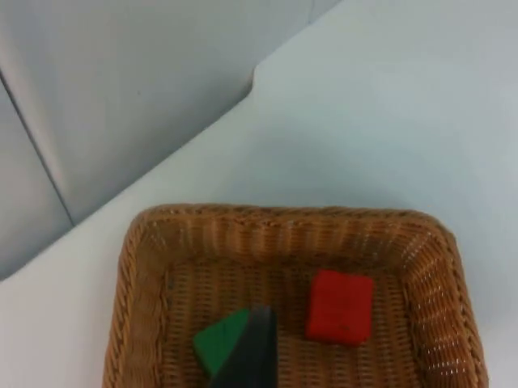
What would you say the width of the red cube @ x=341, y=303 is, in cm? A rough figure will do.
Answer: 5 centimeters
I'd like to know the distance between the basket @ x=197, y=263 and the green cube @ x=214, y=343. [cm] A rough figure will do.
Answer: 10 centimeters
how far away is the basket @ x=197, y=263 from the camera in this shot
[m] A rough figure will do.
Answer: 0.48 meters
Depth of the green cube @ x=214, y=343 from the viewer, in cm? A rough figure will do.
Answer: 39 centimeters
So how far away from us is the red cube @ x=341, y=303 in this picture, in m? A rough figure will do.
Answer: 0.41 meters
